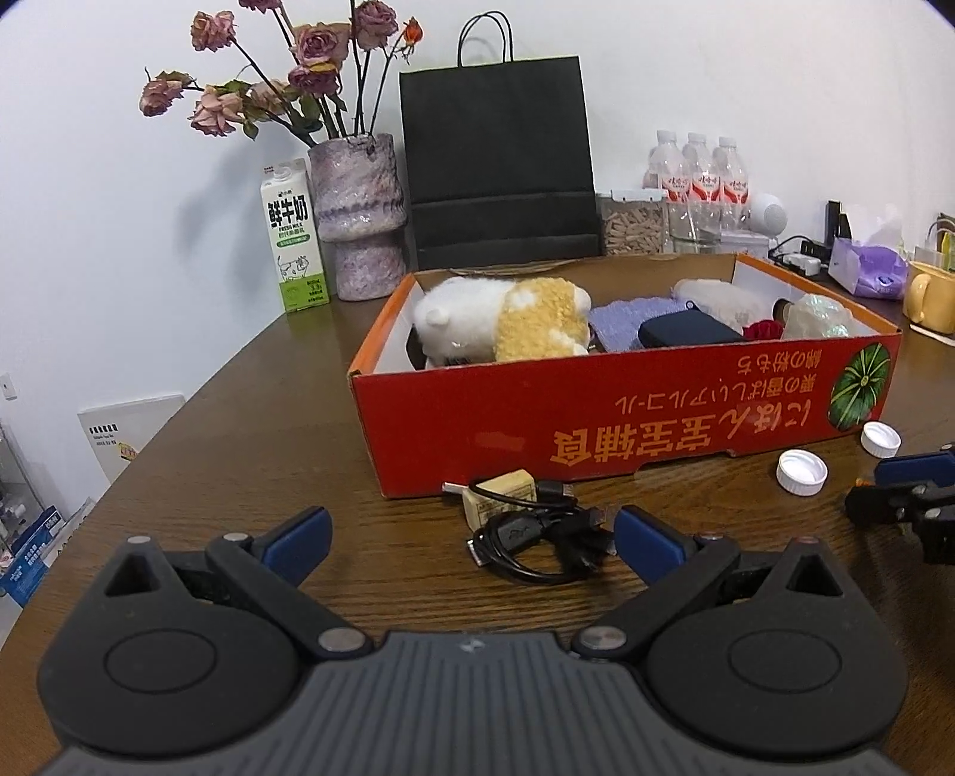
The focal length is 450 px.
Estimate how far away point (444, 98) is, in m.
0.50
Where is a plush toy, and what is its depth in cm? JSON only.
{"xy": [542, 322], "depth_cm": 25.9}
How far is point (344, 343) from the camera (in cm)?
46.4
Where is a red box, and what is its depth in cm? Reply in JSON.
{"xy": [608, 413], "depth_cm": 19.7}
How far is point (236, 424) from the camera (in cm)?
32.5
